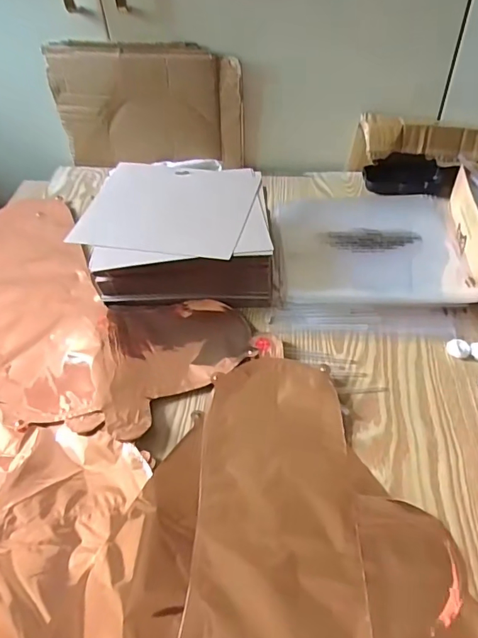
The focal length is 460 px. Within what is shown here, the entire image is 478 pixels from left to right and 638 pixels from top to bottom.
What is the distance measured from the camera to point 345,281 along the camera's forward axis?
21.59 inches

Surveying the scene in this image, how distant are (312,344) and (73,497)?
0.894 ft

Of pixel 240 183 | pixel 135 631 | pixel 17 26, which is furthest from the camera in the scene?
pixel 17 26

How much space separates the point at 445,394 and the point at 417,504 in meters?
0.118

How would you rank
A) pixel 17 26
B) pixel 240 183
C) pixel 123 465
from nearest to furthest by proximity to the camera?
pixel 123 465
pixel 240 183
pixel 17 26

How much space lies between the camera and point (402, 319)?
0.511 meters

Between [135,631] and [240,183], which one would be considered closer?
[135,631]

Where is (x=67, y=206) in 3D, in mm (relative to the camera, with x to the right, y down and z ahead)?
(-261, -172, 703)

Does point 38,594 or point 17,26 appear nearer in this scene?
point 38,594

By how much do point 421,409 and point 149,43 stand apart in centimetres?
58.3

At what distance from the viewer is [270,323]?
1.704 ft

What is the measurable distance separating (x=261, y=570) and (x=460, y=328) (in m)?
0.322

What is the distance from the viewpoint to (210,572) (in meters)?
0.346

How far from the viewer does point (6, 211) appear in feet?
2.282

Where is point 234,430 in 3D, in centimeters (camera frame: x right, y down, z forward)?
(-0.4, 10.3, 42.7)

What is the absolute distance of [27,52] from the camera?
3.407 feet

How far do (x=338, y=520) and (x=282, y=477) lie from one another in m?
0.056

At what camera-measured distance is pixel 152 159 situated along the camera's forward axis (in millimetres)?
772

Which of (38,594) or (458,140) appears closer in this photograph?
(38,594)

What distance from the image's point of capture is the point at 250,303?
53.0 cm

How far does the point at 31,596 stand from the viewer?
1.105ft

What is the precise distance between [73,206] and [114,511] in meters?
0.490

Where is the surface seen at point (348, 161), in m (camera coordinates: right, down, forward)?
(0.175, -0.251, 0.737)
